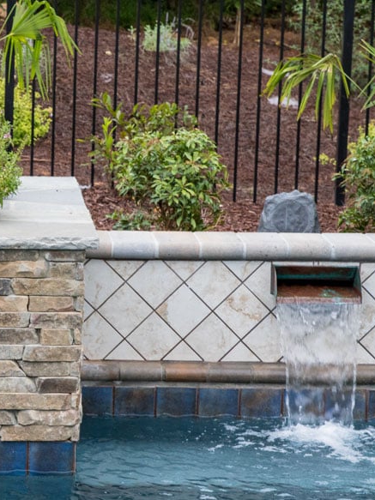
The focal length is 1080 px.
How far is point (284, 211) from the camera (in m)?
5.86
